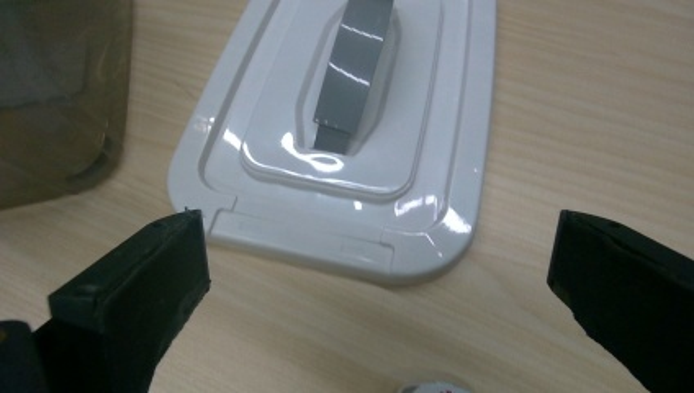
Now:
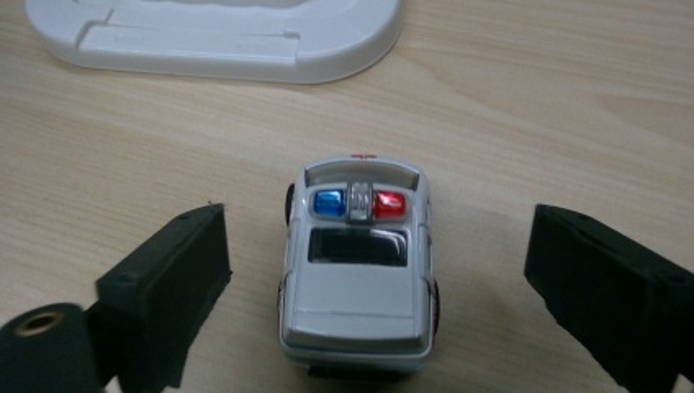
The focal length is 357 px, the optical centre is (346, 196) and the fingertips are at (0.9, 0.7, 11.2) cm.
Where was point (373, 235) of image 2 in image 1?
out of view
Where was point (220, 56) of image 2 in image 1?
[326, 258]
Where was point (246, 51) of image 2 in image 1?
[348, 256]
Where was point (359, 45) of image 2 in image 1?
[441, 266]
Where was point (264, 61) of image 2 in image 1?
[363, 267]
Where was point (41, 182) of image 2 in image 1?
[181, 355]
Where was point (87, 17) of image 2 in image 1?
[218, 205]
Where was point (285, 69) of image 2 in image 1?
[380, 275]
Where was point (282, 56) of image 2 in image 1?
[378, 264]
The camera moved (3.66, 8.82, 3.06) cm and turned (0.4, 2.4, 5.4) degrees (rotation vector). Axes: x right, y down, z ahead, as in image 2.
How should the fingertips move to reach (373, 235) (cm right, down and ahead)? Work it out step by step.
Same point in image 1: out of view, so can't triangulate
Depth ≈ 9.6 cm
Right of the camera = (x − centre x) × depth / focal length = (373 − 346) × 9.6 / 357 = 0.7 cm
Down from the camera = (y − centre y) × depth / focal length = (235 − 196) × 9.6 / 357 = 1.0 cm
From the fingertips = (right, down, depth) − fingertips = (0.7, 1.0, 9.6) − (0.9, 0.7, 11.2) = (-0.2, 0.3, -1.6) cm
Between the fingers? yes
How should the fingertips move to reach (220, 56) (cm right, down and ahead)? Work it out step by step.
Same point in image 1: (326, 258)
Lens distortion: small
Corrected for the turn = (326, 258) rotated by (-0.4, -2.4, -5.4) degrees = (317, 263)
Shift in y = 263 − 56 = 207 px
Pixels from centre = 263 − 196 = 67 px
Depth = (focal length × move down − pixels from centre × move ahead) / shift = (357 × 8.82 − 67 × 3.06) / 207 = (3148.74 − 205.02) / 207 = 2943.72 / 207 = 14.2 cm
Right of the camera = (x − centre x) × depth / focal length = (220 − 346) × 14.2 / 357 = -5.0 cm
Down from the camera = (y − centre y) × depth / focal length = (56 − 196) × 14.2 / 357 = -5.6 cm
From the fingertips = (right, down, depth) − fingertips = (-5.0, -5.6, 14.2) − (0.9, 0.7, 11.2) = (-5.9, -6.3, 3.0) cm
Between the fingers? no
